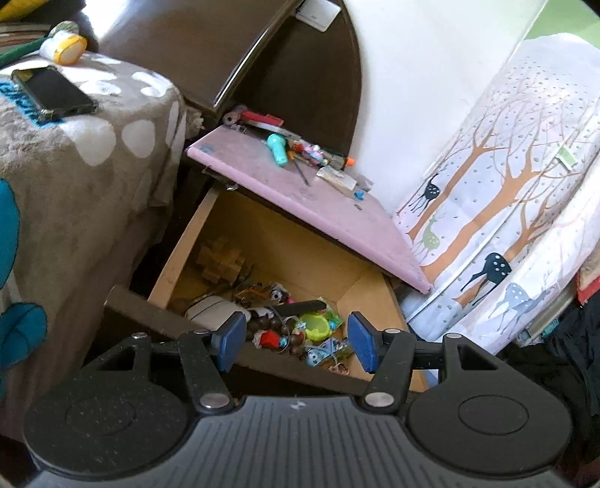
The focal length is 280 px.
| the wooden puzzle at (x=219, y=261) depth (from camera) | 43.2 cm. |
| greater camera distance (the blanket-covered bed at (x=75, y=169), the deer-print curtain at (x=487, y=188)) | The deer-print curtain. |
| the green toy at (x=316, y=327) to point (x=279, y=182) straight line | 24.8 cm. |
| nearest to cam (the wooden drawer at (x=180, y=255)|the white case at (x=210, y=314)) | The wooden drawer. |
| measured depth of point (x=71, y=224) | 19.8 cm. |
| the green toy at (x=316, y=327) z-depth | 47.0 cm. |
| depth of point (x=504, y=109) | 44.0 cm. |
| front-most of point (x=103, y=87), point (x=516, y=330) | Point (x=103, y=87). |
